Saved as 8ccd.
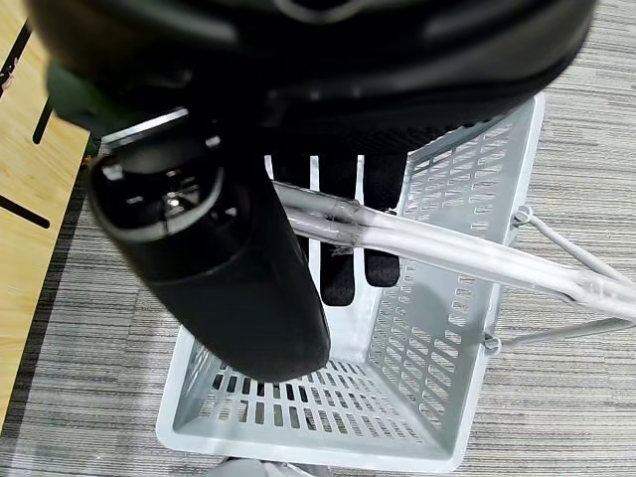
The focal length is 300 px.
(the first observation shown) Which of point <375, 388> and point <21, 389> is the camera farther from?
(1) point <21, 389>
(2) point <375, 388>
1
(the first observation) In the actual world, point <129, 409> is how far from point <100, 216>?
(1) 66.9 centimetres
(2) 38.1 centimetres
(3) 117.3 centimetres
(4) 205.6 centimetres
1
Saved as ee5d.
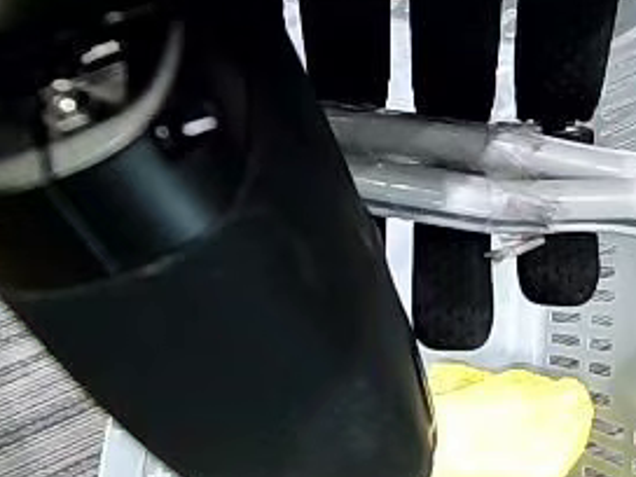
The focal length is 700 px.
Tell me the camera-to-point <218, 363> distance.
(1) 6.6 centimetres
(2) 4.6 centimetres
1
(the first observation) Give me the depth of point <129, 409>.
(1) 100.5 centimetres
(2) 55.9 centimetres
2
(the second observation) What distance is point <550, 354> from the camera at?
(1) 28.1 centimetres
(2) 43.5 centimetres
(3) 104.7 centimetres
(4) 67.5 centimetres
2
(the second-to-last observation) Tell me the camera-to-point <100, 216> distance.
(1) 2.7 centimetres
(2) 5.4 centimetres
2
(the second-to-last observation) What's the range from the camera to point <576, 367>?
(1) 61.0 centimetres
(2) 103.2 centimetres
1
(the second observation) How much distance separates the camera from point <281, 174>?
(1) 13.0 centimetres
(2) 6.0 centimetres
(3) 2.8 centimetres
2
